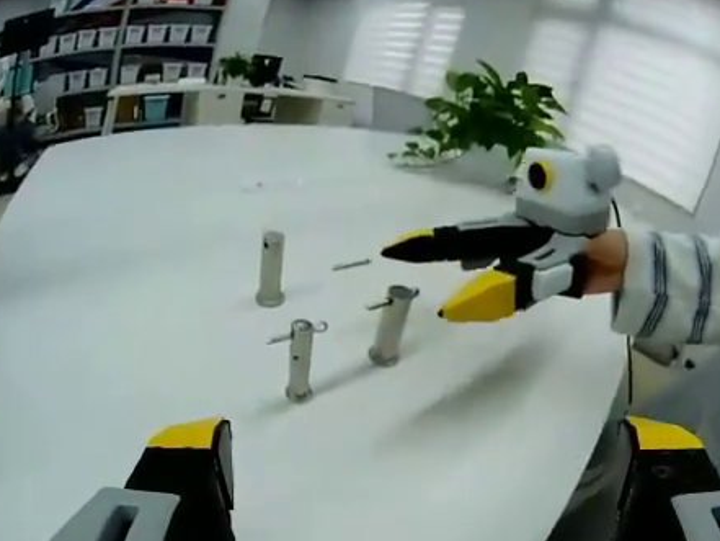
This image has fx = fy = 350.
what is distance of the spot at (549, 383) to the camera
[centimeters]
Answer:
Approx. 27.7 centimeters.
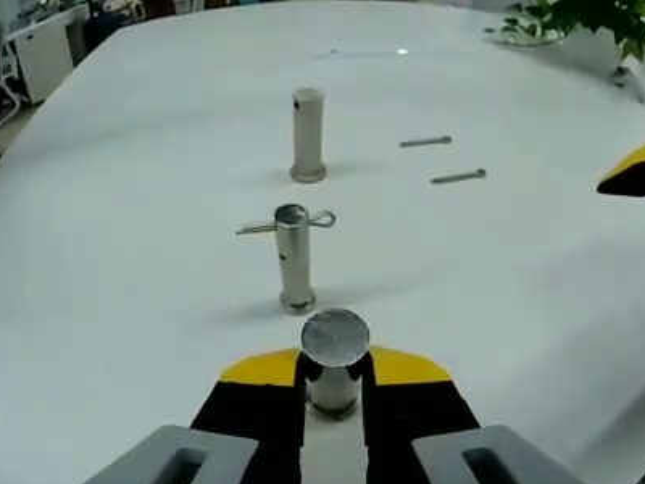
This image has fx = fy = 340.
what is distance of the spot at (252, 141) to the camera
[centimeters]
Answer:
Approx. 28.4 centimeters.
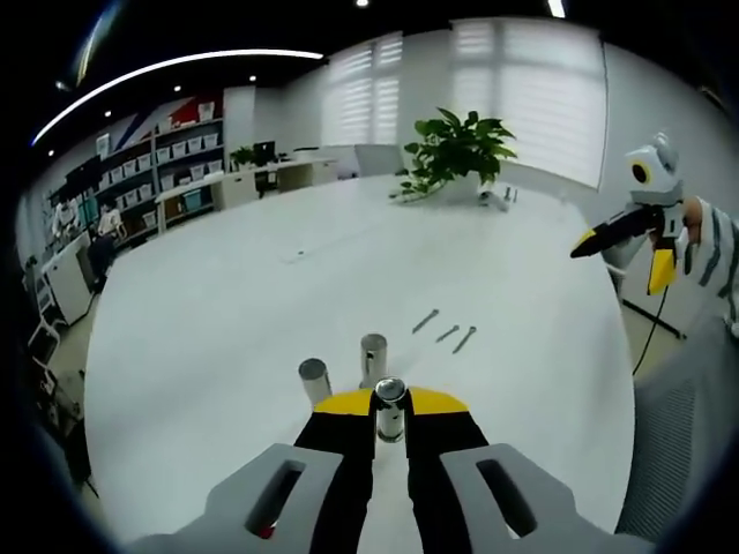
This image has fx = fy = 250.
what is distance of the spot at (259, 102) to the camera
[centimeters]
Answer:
Approx. 344.1 centimeters.
